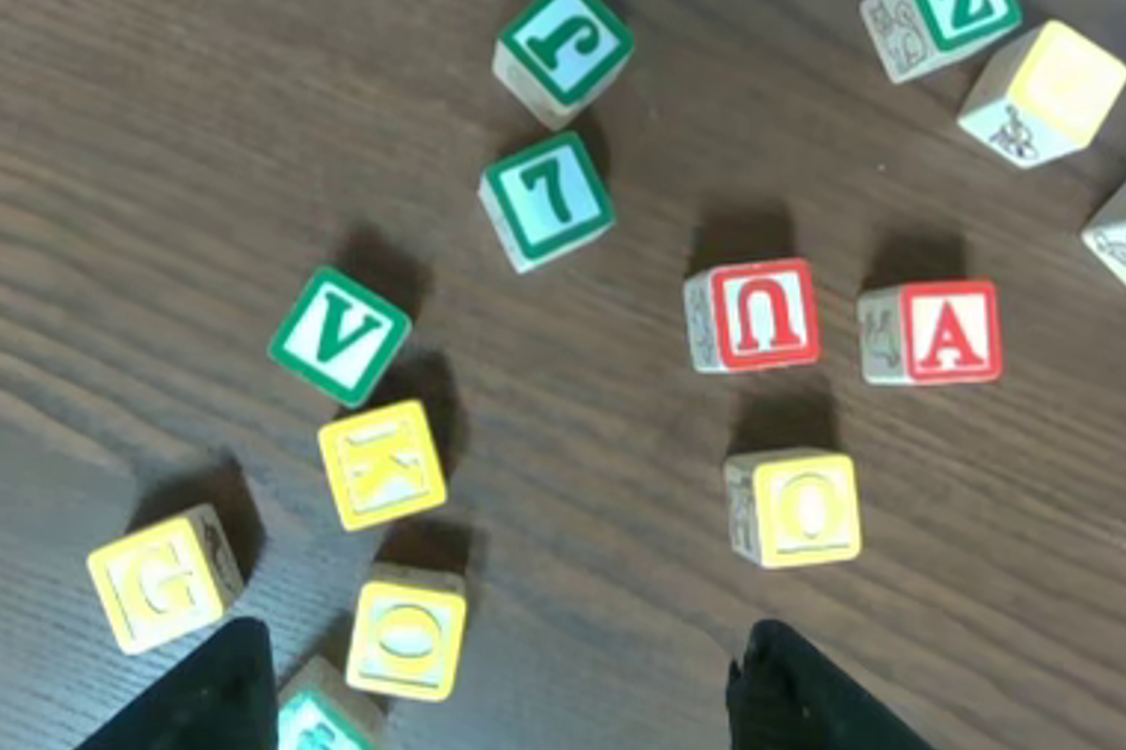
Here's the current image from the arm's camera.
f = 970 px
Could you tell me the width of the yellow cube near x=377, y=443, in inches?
1.2 inches or so.
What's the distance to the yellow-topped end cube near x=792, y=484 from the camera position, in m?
Estimated at 0.278 meters.
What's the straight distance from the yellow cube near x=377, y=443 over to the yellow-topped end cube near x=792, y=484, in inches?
They're about 4.7 inches apart.
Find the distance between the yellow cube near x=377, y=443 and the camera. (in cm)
Around 27.0 centimeters.
